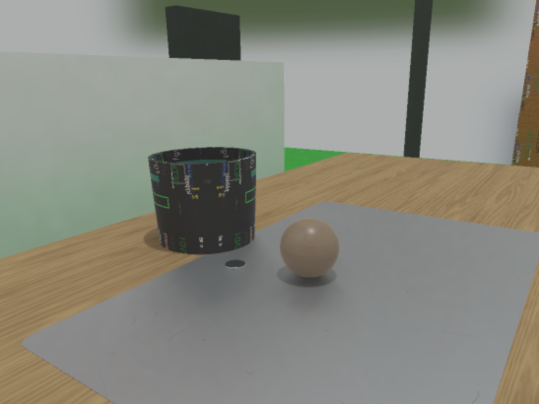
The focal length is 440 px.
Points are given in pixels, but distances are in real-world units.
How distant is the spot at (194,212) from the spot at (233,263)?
8 centimeters.
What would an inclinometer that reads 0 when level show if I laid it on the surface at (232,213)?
87°.
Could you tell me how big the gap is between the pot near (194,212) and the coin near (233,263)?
3 centimeters.
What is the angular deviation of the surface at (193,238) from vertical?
3°.
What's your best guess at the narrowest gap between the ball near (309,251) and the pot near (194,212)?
9 centimeters.
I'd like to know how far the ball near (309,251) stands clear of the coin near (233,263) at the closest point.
5 centimeters.
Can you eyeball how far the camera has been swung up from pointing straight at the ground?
75°.
